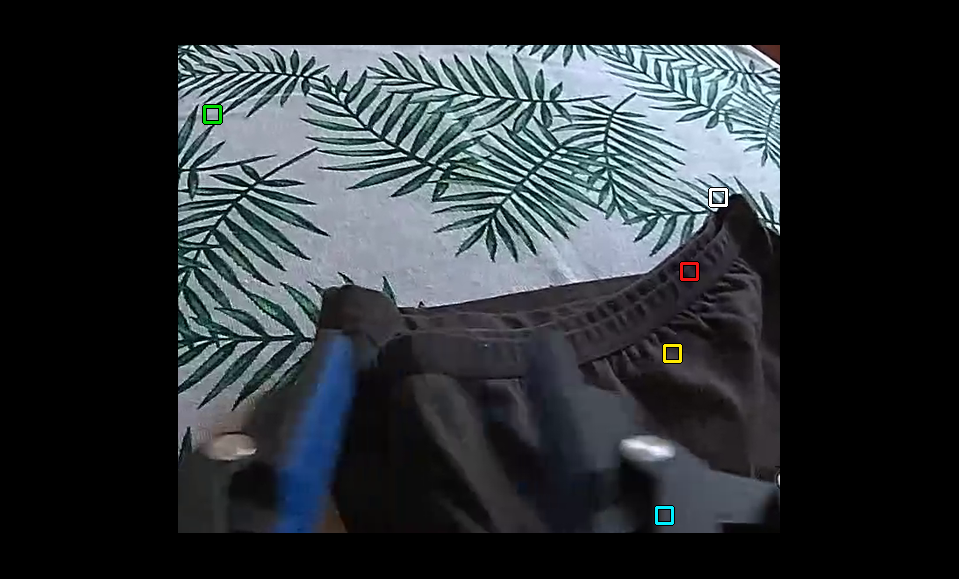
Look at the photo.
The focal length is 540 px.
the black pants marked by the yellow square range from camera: 18.1 centimetres
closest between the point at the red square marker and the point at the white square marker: the point at the red square marker
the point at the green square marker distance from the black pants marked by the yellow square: 25.6 centimetres
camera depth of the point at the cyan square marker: 6.7 centimetres
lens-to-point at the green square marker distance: 26.1 centimetres
